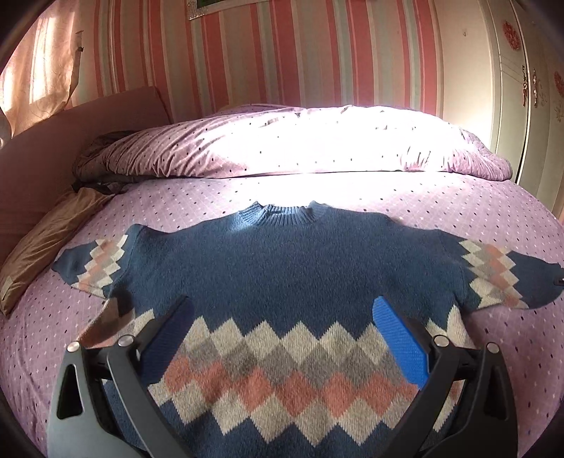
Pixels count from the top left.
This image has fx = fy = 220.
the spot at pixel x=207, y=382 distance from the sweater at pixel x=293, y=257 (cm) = 22
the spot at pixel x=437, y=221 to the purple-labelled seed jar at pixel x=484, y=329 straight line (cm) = Can't see any purple-labelled seed jar.
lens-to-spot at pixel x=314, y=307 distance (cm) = 26
